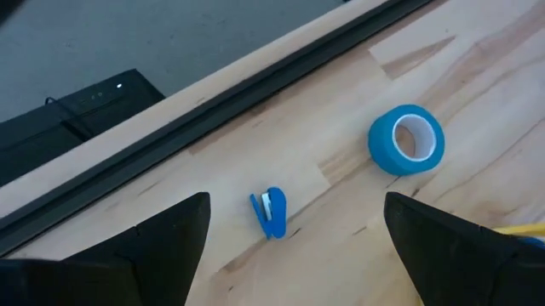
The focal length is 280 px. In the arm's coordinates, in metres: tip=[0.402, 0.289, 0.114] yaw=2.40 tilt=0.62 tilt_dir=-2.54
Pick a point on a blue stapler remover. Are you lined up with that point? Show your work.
Blue stapler remover: pixel (269, 209)
Spot straight below the gripper: (265, 214)
Gap right in the picture ≈ 0.003 m
Gap up in the picture ≈ 0.004 m
Picture right, in the arm's axes = (cos(yaw), sin(yaw)) = (cos(2.40), sin(2.40)) = (-0.737, 0.675)
Picture up, in the arm's axes = (-sin(yaw), cos(yaw)) = (-0.675, -0.737)
Move = gap right × picture right + gap up × picture up = 0.003 × (-0.737, 0.675) + 0.004 × (-0.675, -0.737) = (-0.005, -0.001) m
New position = tip + move = (0.402, 0.289) + (-0.005, -0.001) = (0.397, 0.288) m
Distance to move = √((-0.005)² + (-0.001)²) = 0.005 m
Lined up (within 0.02 m)? 0.005 < 0.02, so yes
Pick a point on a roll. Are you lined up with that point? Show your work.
Roll: pixel (407, 116)
Spot straight below the gripper: (265, 214)
Gap right in the picture ≈ 0.123 m
Gap up in the picture ≈ 0.085 m
Picture right, in the arm's axes = (cos(yaw), sin(yaw)) = (cos(2.40), sin(2.40)) = (-0.737, 0.675)
Picture up, in the arm's axes = (-sin(yaw), cos(yaw)) = (-0.675, -0.737)
Move = gap right × picture right + gap up × picture up = 0.123 × (-0.737, 0.675) + 0.085 × (-0.675, -0.737) = (-0.148, 0.020) m
New position = tip + move = (0.402, 0.289) + (-0.148, 0.020) = (0.254, 0.309) m
Distance to move = √((-0.148)² + 0.020²) = 0.149 m
Lined up (within 0.02 m)? 0.149 ≥ 0.02, so no
